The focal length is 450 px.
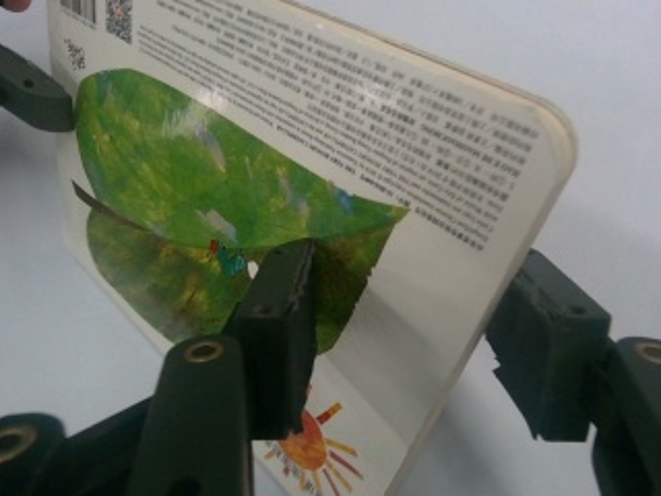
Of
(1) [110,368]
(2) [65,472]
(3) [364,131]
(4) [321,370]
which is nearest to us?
(2) [65,472]

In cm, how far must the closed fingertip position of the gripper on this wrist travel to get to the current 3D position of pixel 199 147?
5.7

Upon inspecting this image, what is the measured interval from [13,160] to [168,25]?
219mm

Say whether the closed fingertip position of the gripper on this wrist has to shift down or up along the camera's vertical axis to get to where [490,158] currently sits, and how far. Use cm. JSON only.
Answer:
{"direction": "up", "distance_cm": 2.0}

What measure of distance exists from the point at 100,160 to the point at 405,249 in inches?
5.36

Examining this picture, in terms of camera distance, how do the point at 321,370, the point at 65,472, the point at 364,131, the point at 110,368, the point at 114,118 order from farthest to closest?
the point at 110,368 > the point at 114,118 > the point at 321,370 > the point at 364,131 > the point at 65,472

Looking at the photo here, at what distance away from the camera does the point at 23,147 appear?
0.27 meters

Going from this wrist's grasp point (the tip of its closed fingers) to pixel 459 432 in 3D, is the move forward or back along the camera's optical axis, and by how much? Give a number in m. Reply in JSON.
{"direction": "forward", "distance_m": 0.027}

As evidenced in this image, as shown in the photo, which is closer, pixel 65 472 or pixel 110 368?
pixel 65 472

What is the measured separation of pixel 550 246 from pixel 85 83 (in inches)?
6.77

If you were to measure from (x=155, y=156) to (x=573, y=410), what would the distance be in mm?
121

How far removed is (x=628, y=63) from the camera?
184mm

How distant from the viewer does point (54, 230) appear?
0.760 ft

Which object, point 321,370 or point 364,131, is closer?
point 364,131

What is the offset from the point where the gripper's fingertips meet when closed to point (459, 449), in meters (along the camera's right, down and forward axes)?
(0.024, 0.056, 0.025)

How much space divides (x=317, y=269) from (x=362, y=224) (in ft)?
0.05

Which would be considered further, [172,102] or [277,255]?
[172,102]

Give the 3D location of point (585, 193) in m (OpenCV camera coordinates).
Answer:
(0.096, -0.021, 0.163)

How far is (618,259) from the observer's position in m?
0.15

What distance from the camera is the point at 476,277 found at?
0.07 m

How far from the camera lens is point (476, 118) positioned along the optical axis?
6.4cm

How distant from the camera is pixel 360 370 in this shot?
9.0 centimetres

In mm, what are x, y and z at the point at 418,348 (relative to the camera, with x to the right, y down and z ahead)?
(16, 18, 80)

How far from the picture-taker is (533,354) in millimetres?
72

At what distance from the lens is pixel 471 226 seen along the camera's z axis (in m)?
0.07

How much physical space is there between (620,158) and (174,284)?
0.17 metres

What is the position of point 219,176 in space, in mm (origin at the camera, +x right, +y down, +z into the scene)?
(-26, -17, 108)
